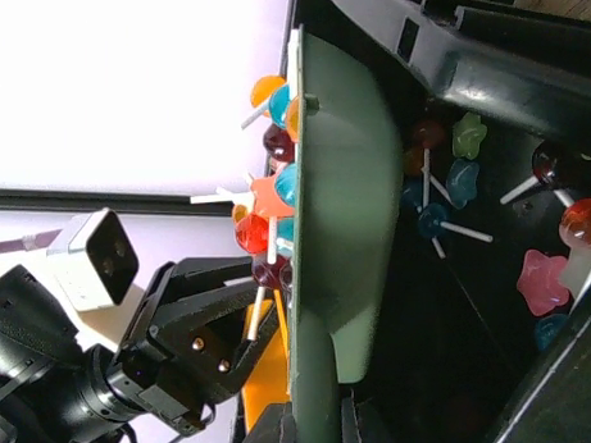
depth from camera for the point at [391, 187]
Roughly is fine.

Roughly 11 cm.

Which is nearest the camera out of the point at [522, 228] and the point at [7, 172]?

That's the point at [522, 228].

Tell me how far into the scene the point at [496, 269] sits, measured from the camera. Roughly is fine.

Around 19 cm.

quick q: the point at [146, 30] farther from cam than the point at [53, 114]?

Nope.

What is the distance between the camera and the point at [318, 293]? Roughly is fine.

It's roughly 11 cm from the lens.

Kindly provide the distance between the point at [391, 187] and the point at [522, 228]. Roughly is fine.

Best guess: 10 cm.

distance from the point at [53, 114] to the point at [496, 269]? Roughly is fine.

Straight line: 61 cm.

